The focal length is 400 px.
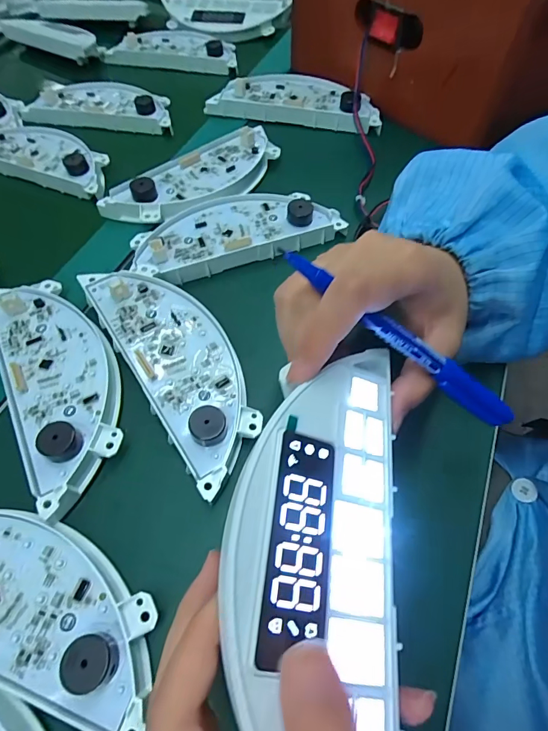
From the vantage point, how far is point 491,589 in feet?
1.045

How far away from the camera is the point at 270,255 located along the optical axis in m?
0.324

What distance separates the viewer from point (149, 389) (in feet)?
0.808

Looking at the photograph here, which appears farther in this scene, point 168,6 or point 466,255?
point 168,6

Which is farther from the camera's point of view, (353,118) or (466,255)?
(353,118)

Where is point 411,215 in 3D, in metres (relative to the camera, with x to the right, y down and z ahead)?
(0.089, -0.098, 0.260)

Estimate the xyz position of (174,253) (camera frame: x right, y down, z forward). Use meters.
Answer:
(-0.078, -0.088, 0.314)

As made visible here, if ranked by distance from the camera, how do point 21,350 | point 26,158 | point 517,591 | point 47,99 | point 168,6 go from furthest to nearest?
point 168,6, point 47,99, point 26,158, point 517,591, point 21,350

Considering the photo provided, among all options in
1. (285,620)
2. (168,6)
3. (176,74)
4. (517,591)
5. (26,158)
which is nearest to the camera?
(285,620)

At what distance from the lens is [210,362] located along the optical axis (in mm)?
258

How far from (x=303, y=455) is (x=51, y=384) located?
186 millimetres

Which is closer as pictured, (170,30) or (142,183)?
(142,183)

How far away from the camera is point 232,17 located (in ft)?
1.814

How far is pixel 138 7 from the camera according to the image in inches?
22.71

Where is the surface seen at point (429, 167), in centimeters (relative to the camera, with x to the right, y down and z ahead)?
(10.4, -13.3, 26.8)

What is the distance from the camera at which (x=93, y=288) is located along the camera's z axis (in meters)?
0.282

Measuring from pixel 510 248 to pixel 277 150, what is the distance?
251mm

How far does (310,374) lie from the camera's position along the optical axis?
16.6cm

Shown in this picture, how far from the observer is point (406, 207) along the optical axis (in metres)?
0.267

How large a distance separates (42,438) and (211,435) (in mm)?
94

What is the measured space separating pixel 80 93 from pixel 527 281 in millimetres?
535

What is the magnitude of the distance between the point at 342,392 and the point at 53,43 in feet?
2.153

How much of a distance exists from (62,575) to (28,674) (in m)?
0.039
